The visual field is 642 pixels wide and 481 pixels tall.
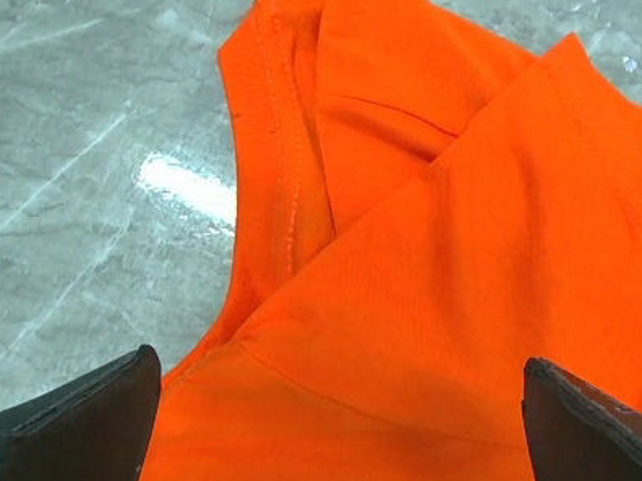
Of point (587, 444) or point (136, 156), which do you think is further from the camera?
point (136, 156)

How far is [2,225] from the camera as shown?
0.263 meters

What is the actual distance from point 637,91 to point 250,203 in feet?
0.603

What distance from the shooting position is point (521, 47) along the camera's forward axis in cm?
27.9

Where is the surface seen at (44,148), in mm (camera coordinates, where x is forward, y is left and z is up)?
(267, 111, 37)

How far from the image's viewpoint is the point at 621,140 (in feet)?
0.881

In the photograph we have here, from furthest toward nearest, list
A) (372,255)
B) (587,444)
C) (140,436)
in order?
(372,255)
(140,436)
(587,444)

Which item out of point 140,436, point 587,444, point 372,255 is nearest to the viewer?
point 587,444

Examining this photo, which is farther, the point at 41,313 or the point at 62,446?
the point at 41,313

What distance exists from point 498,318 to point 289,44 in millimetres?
143

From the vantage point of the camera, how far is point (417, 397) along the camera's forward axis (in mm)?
249

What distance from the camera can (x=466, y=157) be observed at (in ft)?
0.860

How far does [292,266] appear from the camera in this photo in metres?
0.262

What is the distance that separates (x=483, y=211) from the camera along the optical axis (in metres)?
0.262

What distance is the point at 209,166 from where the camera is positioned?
0.889 ft

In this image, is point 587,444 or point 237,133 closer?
point 587,444

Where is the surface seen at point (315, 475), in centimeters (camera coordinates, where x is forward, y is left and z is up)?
(25.1, 0.2, -9.5)

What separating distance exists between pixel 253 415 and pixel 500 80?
172 millimetres

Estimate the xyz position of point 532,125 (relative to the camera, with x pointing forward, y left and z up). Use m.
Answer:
(0.264, -0.089, 0.048)

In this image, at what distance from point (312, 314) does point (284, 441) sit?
0.174 ft

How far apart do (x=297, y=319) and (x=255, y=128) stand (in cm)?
8.3

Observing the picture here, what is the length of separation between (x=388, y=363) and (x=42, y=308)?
0.461ft

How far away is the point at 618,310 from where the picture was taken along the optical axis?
10.38 inches
